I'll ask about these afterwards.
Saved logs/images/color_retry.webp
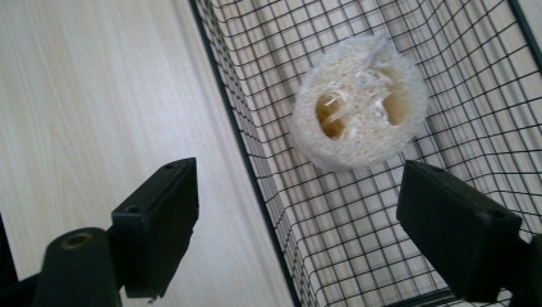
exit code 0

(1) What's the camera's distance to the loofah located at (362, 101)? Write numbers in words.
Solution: thirteen centimetres
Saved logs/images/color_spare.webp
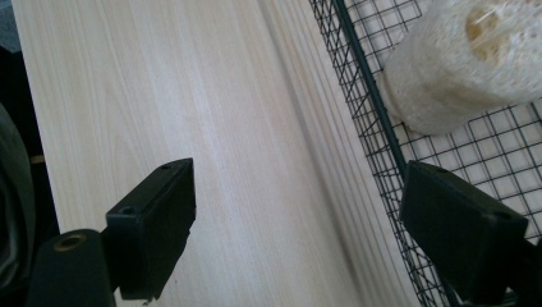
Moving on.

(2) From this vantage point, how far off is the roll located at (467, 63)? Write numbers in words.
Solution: eleven centimetres
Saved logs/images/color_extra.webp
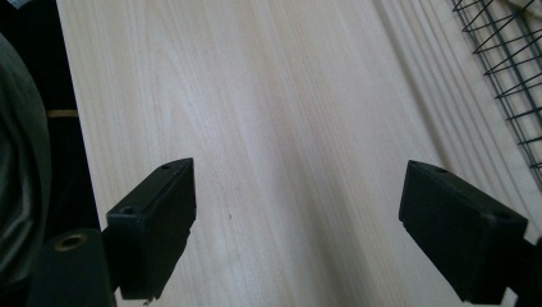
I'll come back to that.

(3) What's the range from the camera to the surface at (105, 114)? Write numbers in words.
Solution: nineteen centimetres
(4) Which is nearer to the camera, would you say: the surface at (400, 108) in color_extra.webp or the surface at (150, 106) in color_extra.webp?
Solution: the surface at (400, 108) in color_extra.webp
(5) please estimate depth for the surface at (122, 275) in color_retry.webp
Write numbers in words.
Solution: seven centimetres
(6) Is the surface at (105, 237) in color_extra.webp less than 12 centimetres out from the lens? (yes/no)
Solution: yes
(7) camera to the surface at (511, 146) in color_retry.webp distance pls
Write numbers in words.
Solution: twenty centimetres
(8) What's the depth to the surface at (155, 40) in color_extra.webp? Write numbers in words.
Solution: nineteen centimetres
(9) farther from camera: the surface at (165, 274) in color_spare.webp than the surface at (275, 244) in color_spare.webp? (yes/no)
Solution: no
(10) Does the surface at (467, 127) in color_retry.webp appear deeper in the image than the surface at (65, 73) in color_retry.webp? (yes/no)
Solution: no
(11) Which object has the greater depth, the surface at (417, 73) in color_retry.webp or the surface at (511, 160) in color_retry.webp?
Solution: the surface at (511, 160) in color_retry.webp
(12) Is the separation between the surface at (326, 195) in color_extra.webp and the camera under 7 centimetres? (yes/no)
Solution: no
